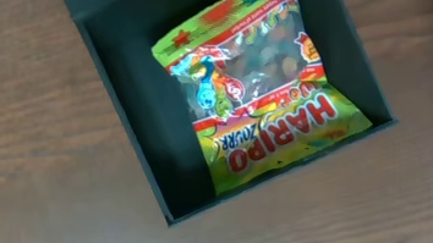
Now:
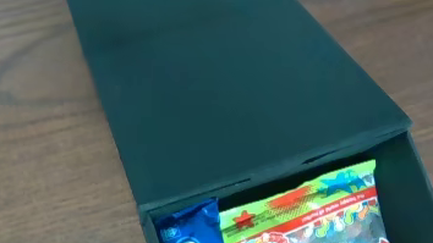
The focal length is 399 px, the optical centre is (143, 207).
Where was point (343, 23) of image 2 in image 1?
out of view
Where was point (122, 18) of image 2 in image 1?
out of view
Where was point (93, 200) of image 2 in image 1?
hidden
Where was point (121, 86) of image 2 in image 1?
out of view
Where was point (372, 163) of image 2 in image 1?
out of view
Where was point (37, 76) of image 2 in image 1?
out of view
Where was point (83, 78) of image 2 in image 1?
out of view
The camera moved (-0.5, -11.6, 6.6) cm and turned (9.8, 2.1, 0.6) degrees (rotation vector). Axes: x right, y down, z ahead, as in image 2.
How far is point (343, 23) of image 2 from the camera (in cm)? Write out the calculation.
Match in image 1: out of view, so can't triangulate
Depth ≈ 37.0 cm
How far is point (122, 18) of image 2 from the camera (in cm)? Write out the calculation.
Match in image 1: out of view, so can't triangulate
Depth ≈ 36.4 cm
